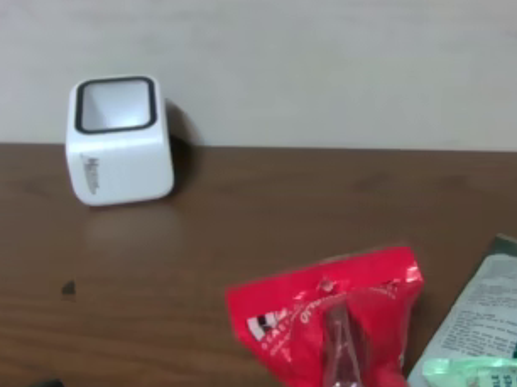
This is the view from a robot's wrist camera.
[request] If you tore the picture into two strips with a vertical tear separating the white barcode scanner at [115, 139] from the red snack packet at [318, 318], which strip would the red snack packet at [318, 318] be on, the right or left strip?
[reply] Right
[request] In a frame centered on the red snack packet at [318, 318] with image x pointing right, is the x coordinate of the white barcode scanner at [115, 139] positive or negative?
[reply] Negative
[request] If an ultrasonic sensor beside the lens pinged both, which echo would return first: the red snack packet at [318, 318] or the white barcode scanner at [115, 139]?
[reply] The red snack packet
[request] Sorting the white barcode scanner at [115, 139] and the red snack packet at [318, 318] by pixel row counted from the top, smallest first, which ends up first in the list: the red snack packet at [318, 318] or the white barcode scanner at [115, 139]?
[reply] The white barcode scanner
